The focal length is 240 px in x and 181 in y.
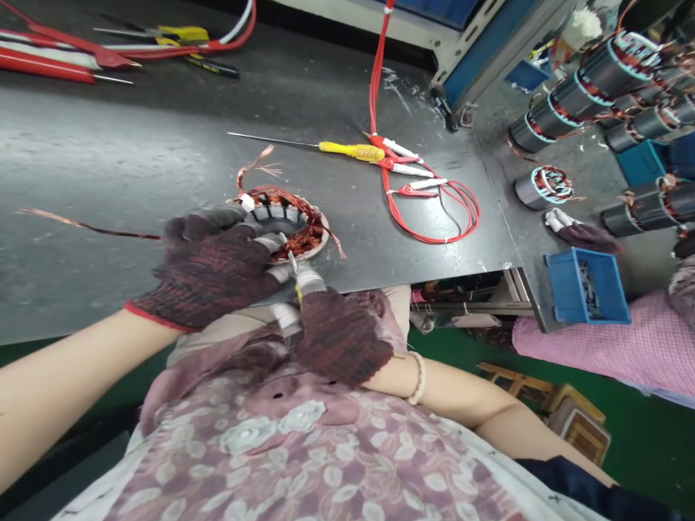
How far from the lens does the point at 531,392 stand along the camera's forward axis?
0.930 metres

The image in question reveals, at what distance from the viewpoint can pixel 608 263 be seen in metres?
0.417

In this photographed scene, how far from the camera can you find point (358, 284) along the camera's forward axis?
0.361 metres

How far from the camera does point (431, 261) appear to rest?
38.8 centimetres

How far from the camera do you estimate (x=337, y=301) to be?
251mm

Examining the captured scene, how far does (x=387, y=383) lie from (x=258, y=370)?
0.154 m

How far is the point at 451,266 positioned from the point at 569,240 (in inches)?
13.67

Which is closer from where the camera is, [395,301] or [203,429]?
[203,429]

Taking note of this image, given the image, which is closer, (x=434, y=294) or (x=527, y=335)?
(x=527, y=335)

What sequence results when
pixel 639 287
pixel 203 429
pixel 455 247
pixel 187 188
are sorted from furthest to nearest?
pixel 639 287
pixel 455 247
pixel 187 188
pixel 203 429

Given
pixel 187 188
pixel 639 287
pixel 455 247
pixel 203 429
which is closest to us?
pixel 203 429

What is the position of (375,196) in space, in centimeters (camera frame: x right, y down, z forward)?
(4.9, -14.3, 40.4)

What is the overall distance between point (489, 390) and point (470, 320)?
1.488 feet

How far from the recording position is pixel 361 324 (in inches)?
9.54

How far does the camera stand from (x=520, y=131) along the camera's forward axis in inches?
20.30

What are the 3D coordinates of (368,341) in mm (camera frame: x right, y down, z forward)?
(23, 107, 240)

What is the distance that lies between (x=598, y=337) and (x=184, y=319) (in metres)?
0.776

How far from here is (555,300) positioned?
16.26 inches

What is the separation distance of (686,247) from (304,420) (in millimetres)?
823

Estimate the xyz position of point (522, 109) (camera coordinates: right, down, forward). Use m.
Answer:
(0.490, -0.569, 0.583)

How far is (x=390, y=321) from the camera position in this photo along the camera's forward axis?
51.5cm

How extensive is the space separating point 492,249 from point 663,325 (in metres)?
0.423
